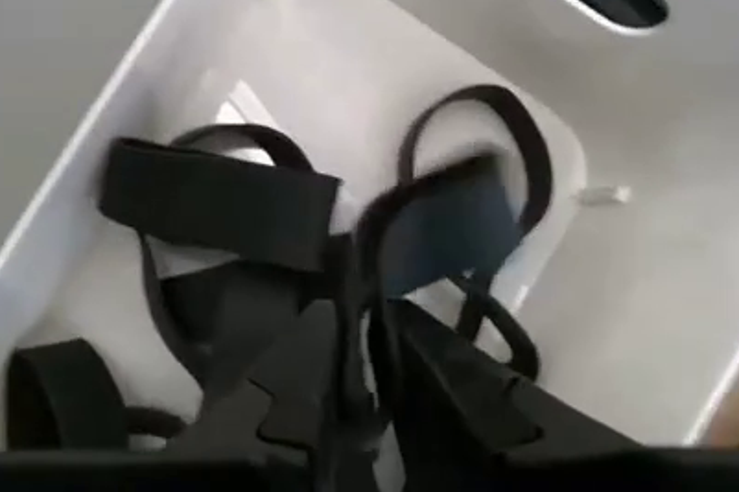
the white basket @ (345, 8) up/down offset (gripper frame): Up: 5.3 centimetres.
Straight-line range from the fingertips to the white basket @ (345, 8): 11.6 centimetres.
